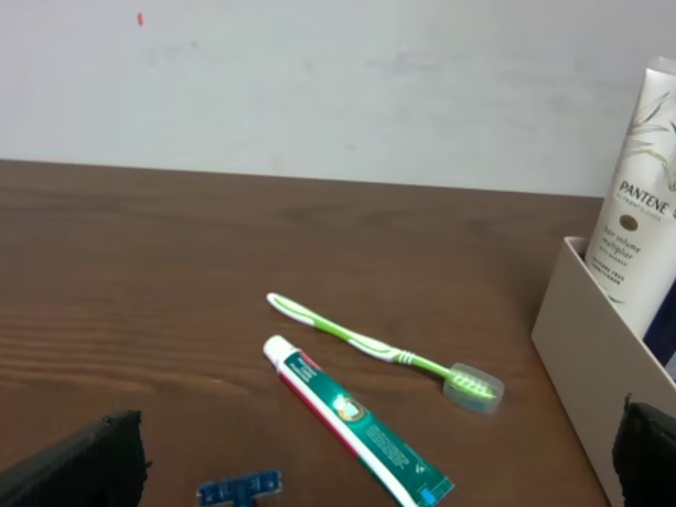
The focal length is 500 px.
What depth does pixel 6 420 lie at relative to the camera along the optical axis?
29.6 centimetres

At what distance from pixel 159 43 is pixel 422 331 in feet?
1.35

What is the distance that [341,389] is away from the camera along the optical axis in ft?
1.01

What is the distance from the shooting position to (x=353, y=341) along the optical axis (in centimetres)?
35.7

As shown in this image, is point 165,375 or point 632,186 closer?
point 632,186

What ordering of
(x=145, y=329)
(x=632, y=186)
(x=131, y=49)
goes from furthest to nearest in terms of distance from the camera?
1. (x=131, y=49)
2. (x=145, y=329)
3. (x=632, y=186)

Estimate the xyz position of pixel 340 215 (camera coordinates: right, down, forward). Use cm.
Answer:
(0.3, -4.1, 54.0)

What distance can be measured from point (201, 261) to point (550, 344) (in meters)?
0.30

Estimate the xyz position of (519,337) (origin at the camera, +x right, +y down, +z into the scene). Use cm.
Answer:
(14.4, 6.6, 38.2)

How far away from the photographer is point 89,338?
357mm

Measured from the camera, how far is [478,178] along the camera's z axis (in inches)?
24.22

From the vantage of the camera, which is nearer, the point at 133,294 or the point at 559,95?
the point at 133,294

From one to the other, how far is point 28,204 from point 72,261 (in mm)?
130

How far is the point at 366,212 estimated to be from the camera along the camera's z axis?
1.796 feet

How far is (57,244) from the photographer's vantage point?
45.8 cm

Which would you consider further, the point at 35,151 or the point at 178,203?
the point at 35,151

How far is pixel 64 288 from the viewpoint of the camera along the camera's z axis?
0.41 meters

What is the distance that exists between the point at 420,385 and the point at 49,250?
0.34 m

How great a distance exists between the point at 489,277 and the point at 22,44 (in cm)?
53.9

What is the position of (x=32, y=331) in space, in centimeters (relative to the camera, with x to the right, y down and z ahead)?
(-21.6, 5.5, 36.2)

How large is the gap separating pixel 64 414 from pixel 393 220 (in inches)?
13.78

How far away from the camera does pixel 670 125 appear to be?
25.1cm

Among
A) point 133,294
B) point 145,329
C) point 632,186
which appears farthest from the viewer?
point 133,294
